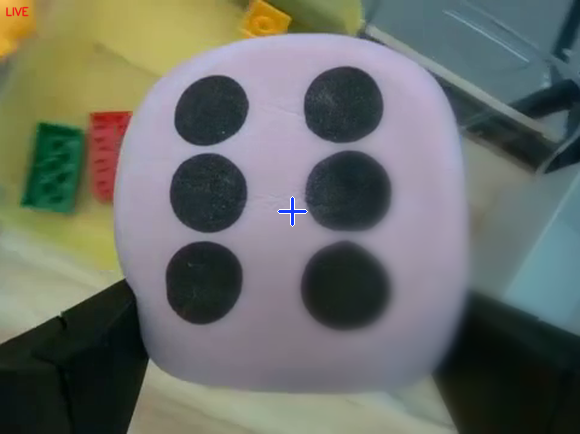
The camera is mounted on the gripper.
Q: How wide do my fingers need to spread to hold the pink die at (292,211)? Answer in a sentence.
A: I'd say 7.5 cm.
